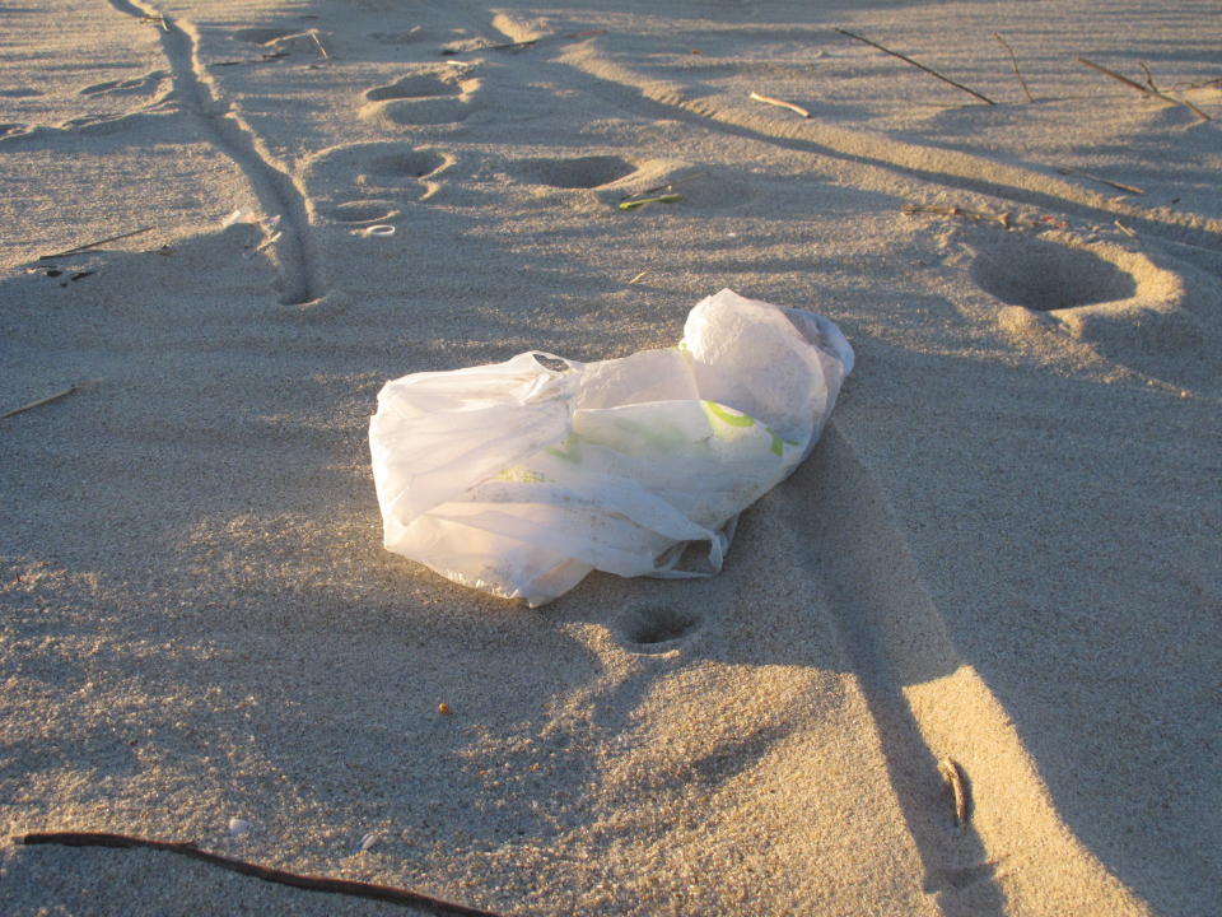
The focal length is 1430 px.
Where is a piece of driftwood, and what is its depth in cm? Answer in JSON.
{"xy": [917, 65], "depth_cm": 156.4}
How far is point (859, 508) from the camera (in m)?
0.996
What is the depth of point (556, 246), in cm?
131.0
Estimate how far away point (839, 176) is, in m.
1.425
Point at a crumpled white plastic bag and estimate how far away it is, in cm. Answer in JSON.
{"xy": [602, 450], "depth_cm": 98.0}
